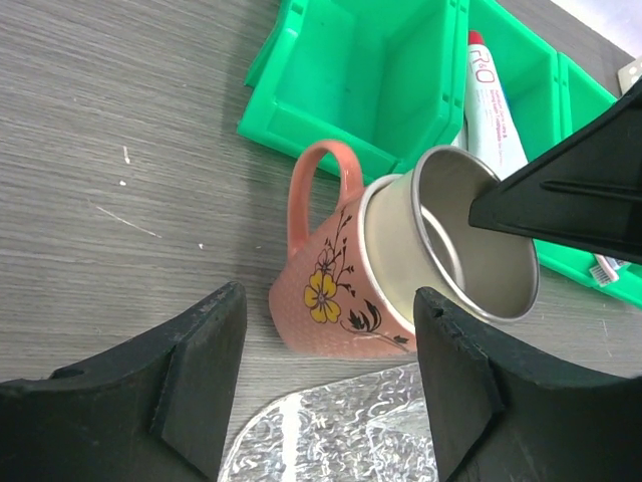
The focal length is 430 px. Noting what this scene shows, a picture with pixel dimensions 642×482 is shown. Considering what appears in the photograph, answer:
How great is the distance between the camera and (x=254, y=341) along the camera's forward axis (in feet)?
0.86

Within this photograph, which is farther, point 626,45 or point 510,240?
point 626,45

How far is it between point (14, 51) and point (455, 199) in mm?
248

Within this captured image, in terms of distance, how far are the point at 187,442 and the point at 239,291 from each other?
2.21 inches

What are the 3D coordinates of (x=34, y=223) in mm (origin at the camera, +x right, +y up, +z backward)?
(-146, 9, -224)

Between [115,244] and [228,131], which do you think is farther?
[228,131]

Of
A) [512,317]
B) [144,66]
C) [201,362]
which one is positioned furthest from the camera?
[144,66]

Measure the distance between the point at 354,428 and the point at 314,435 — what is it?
1.16 inches

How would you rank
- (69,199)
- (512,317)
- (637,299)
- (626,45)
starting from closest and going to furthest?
1. (512,317)
2. (69,199)
3. (637,299)
4. (626,45)

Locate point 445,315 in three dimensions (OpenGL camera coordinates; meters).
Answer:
(0.033, -0.020, -0.112)

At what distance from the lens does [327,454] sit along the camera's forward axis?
267 mm

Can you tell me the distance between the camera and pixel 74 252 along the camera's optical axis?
22.9cm

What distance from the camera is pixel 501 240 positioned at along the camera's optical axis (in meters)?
0.20

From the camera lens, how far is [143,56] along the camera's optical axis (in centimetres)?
27.5

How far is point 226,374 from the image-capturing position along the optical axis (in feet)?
0.40

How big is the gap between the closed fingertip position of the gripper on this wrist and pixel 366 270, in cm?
2.5

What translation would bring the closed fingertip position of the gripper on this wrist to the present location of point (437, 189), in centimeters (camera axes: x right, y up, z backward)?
(5.3, 4.3, -5.5)

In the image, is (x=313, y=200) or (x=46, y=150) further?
(x=313, y=200)

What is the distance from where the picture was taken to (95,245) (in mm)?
235

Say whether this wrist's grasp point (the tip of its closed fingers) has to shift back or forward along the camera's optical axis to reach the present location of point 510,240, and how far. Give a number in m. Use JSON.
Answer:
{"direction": "forward", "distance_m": 0.053}

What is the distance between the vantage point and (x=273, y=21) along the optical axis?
332 millimetres

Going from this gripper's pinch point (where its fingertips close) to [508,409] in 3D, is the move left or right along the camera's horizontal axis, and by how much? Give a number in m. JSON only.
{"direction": "right", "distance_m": 0.027}

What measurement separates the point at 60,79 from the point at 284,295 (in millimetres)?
175

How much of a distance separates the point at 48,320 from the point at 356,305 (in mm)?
155

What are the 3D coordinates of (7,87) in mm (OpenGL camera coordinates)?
(-166, 81, -234)

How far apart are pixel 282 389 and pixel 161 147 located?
16.5 centimetres

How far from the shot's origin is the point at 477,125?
0.32m
